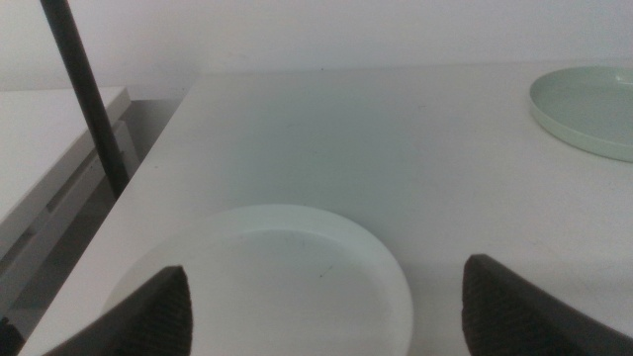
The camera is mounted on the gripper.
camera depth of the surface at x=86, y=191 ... 50 centimetres
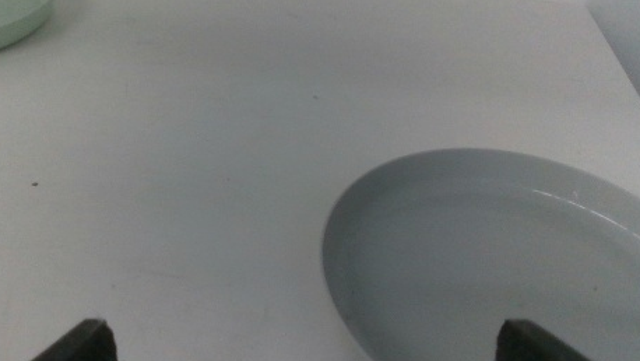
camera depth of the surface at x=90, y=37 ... 46 centimetres
